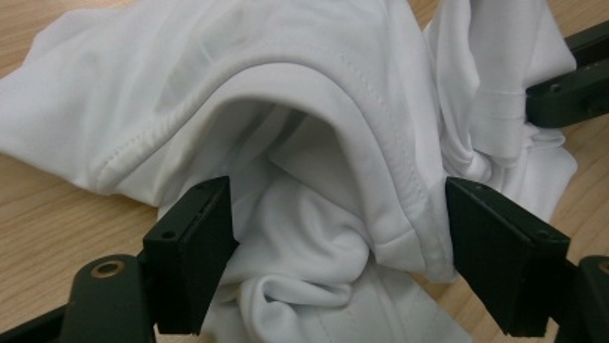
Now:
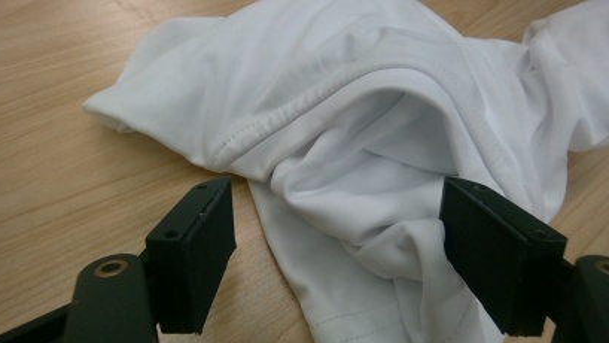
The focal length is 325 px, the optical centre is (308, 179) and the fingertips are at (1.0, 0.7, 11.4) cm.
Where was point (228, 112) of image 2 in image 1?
[117, 122]
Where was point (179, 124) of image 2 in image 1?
[52, 141]
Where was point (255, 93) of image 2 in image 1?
[146, 97]
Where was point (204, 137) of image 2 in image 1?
[87, 155]
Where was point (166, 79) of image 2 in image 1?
[40, 86]
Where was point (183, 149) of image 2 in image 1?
[60, 170]
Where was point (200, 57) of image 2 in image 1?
[78, 57]
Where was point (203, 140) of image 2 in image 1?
[86, 159]
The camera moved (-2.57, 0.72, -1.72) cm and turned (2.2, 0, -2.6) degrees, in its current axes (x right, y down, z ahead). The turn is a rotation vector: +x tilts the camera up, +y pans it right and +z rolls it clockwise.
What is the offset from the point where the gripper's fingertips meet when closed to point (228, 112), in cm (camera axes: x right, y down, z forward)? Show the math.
Same point in image 1: (117, 122)
Lens distortion: small
Corrected for the turn = (117, 122) rotated by (-2.2, 0, 2.6) degrees = (121, 126)
Parallax in x = 121 - 228 = -107 px
Pixels from centre = 121 - 308 = -187 px
Depth = (focal length * move right - pixels from centre * move ahead) / parallax = (325 * (-2.57) - (-187) * (-1.72)) / (-107) = (-835.25 - 321.64) / (-107) = -1156.89 / (-107) = 10.8 cm
Right of the camera = (x - centre x) * depth / focal length = (228 - 308) * 10.8 / 325 = -2.7 cm
Down from the camera = (y - centre y) * depth / focal length = (112 - 179) * 10.8 / 325 = -2.2 cm
Offset = (right, down, depth) - fingertips = (-2.7, -2.2, 10.8) - (1.0, 0.7, 11.4) = (-3.7, -2.9, -0.6) cm
Would closing now pinch that exact spot? no
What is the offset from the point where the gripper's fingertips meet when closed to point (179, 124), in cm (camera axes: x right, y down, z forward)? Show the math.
Same point in image 1: (52, 141)
Lens distortion: small
Corrected for the turn = (52, 141) rotated by (-2.2, 0, 2.6) degrees = (55, 142)
Parallax in x = 55 - 179 = -124 px
Pixels from centre = 55 - 308 = -253 px
Depth = (focal length * move right - pixels from centre * move ahead) / parallax = (325 * (-2.57) - (-253) * (-1.72)) / (-124) = (-835.25 - 435.16) / (-124) = -1270.41 / (-124) = 10.2 cm
Right of the camera = (x - centre x) * depth / focal length = (179 - 308) * 10.2 / 325 = -4.0 cm
Down from the camera = (y - centre y) * depth / focal length = (124 - 179) * 10.2 / 325 = -1.7 cm
Offset = (right, down, depth) - fingertips = (-4.0, -1.7, 10.2) - (1.0, 0.7, 11.4) = (-5.0, -2.4, -1.2) cm
Would closing now pinch that exact spot? no
